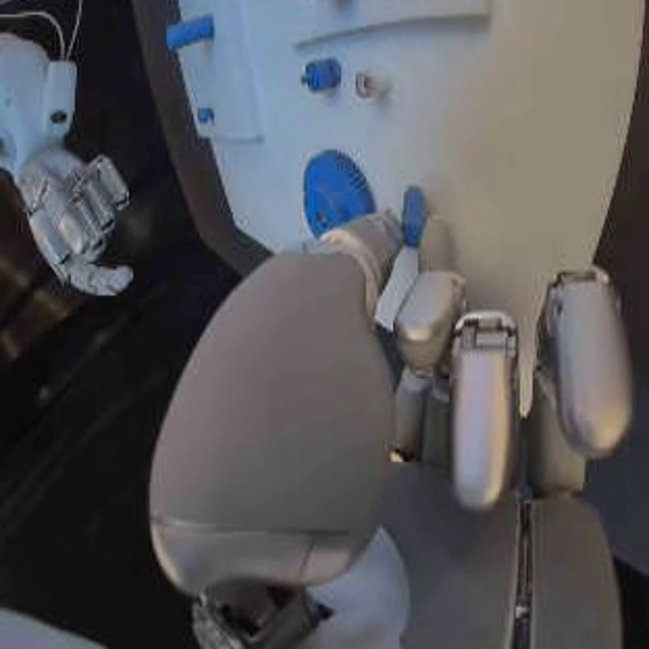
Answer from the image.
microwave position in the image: No microwave in view.
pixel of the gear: 335,190
